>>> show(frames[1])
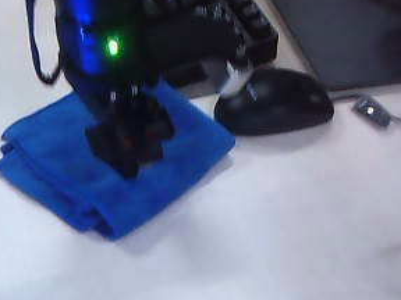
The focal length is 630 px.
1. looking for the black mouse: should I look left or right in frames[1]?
Right
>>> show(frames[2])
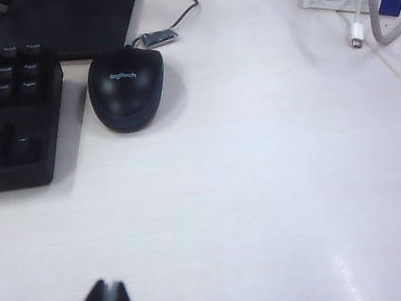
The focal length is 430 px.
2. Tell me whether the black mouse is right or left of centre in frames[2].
Left
